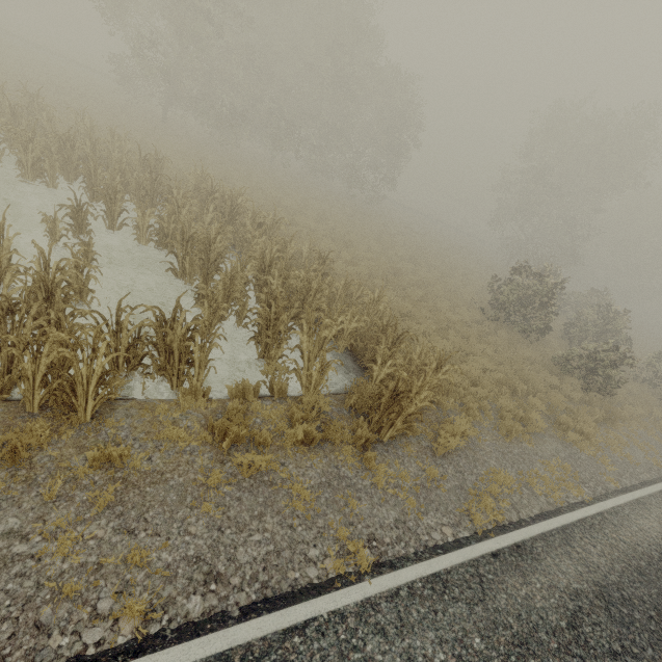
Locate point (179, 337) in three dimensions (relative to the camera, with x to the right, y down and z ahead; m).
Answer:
(-2.83, 0.11, 6.21)

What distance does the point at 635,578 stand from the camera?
6.27m

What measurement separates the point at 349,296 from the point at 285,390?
5.99 m

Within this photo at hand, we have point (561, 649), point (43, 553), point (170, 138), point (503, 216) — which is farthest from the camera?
point (503, 216)

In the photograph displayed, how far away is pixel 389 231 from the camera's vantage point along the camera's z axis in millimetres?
28753

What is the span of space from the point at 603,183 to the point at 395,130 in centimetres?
2122

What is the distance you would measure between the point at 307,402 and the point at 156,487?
9.19ft

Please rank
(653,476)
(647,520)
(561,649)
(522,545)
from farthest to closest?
(653,476)
(647,520)
(522,545)
(561,649)

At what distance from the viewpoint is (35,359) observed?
440 cm

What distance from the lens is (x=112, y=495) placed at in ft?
13.7

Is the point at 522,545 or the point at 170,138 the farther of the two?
the point at 170,138

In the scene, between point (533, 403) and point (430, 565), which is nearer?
point (430, 565)

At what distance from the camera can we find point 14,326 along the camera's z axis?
511cm

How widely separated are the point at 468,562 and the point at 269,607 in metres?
3.21

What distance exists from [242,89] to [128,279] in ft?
80.7

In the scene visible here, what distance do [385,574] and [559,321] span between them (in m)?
27.1

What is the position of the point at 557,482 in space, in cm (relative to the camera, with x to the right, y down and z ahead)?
(561, 376, 823)

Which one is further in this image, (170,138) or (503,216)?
(503,216)

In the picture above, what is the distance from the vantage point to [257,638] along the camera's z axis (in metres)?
3.47

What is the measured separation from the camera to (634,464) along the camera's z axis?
10.7 meters

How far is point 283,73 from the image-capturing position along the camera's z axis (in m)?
29.3

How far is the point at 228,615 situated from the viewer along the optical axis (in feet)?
11.8
